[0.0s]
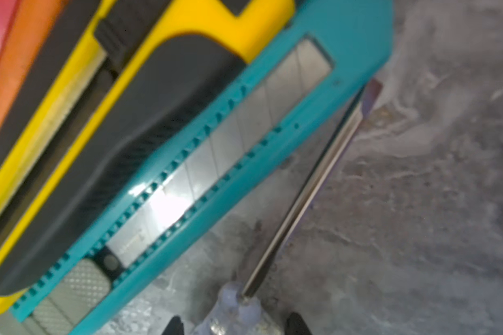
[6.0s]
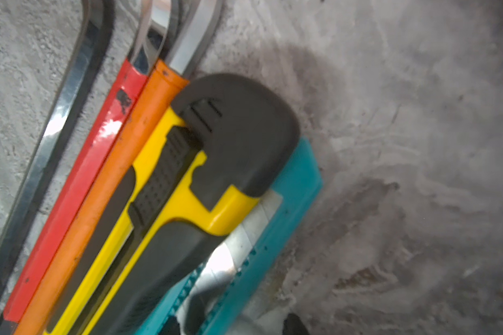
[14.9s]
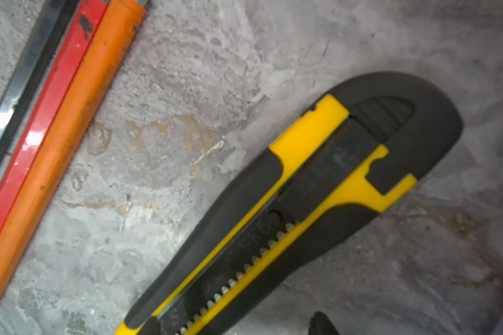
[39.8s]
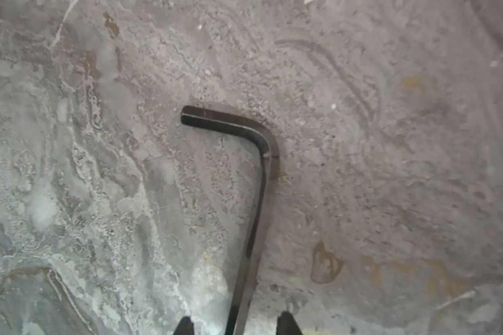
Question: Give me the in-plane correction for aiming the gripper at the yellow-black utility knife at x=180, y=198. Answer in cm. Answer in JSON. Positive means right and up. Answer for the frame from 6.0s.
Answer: {"right_cm": -1.2, "up_cm": 5.0}

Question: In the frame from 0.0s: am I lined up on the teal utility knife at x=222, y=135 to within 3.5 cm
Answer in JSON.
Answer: {"result": false}

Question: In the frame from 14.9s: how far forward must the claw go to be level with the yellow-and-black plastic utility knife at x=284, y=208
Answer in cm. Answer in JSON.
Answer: {"result_cm": 1.6}

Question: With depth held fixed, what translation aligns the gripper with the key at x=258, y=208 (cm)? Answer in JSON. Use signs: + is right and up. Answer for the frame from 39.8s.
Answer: {"right_cm": 1.3, "up_cm": 2.3}

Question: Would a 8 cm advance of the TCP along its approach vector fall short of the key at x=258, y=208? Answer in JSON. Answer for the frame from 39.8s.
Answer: {"result": false}

